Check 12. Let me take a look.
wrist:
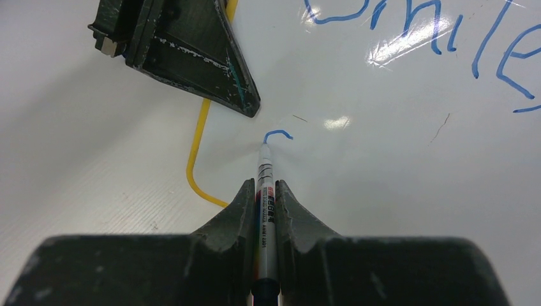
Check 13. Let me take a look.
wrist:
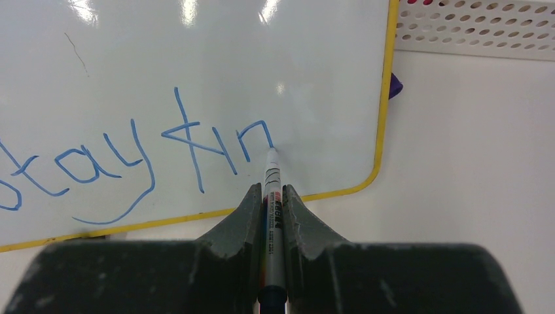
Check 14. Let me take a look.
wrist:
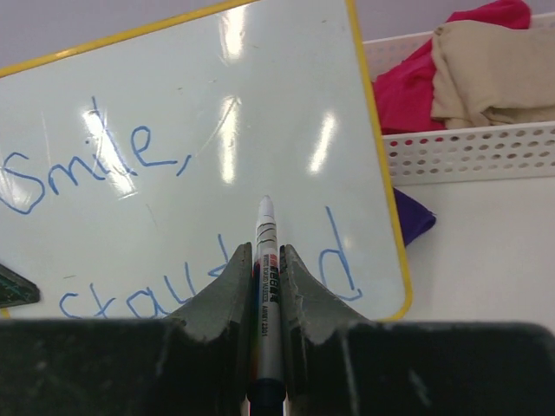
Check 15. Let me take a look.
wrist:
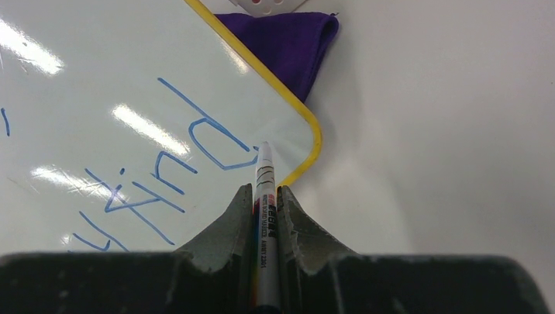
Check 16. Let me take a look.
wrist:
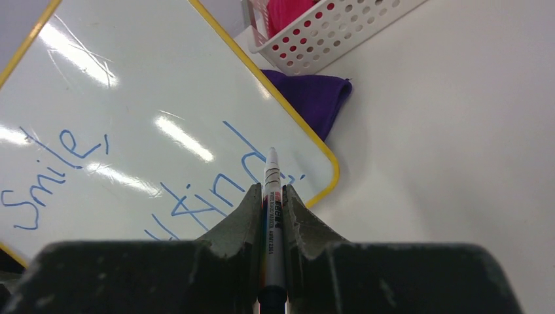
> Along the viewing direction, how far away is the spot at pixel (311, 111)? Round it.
0.32 metres.
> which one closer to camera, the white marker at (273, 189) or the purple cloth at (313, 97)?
The white marker.
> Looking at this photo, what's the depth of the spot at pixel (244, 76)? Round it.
0.24 metres.
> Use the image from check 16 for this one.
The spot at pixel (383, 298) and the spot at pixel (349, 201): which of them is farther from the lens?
The spot at pixel (349, 201).
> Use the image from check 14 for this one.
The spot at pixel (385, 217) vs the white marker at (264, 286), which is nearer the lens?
The white marker at (264, 286).
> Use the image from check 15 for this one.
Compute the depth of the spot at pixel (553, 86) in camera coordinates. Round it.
0.18 metres.
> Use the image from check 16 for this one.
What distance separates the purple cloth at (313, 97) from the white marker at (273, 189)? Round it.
0.21 metres.
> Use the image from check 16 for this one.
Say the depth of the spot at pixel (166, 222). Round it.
0.29 metres.
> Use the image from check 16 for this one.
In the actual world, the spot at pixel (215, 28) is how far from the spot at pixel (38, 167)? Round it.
0.23 metres.
